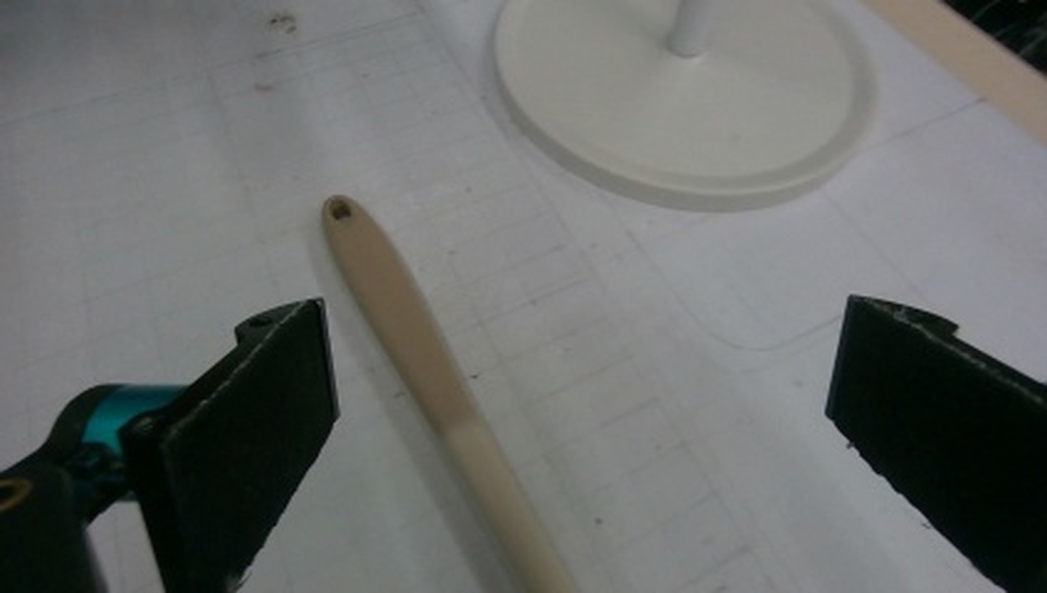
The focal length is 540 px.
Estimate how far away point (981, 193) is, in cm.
26.5
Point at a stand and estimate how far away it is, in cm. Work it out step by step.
Pixel: (685, 85)
Edges: (507, 106), (872, 106)
Apparent span = 872 - 507 = 365 px
True span: about 19.0 cm
Distance from the camera = focal length * true span / apparent span = 540 * 19.0 / 365 = 28.1 cm
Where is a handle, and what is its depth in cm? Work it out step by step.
Pixel: (421, 334)
Edges: (422, 412), (467, 387)
Apparent span = sqrt((467 - 422)^2 + (412 - 387)^2) = 51 px
True span: about 1.8 cm
Distance from the camera = focal length * true span / apparent span = 540 * 1.8 / 51 = 19.1 cm
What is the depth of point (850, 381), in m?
0.088
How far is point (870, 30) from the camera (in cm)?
32.7
